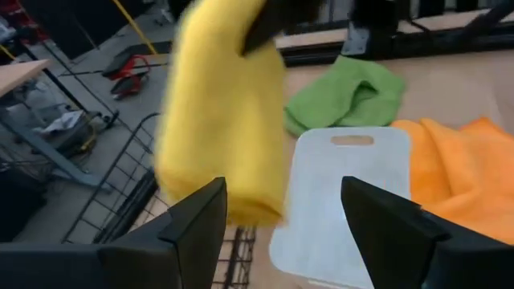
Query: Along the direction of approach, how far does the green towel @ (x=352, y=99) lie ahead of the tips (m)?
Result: about 0.379 metres
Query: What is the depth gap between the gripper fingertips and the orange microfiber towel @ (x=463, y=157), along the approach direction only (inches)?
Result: about 7.9 inches
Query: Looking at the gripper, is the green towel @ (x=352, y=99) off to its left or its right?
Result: right
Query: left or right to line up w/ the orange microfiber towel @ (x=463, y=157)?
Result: right
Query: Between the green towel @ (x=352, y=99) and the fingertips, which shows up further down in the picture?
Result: the fingertips
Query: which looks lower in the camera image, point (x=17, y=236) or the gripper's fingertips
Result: point (x=17, y=236)
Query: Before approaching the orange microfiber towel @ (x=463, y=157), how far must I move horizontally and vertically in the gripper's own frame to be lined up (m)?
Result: right by 0.242 metres; down by 0.066 metres
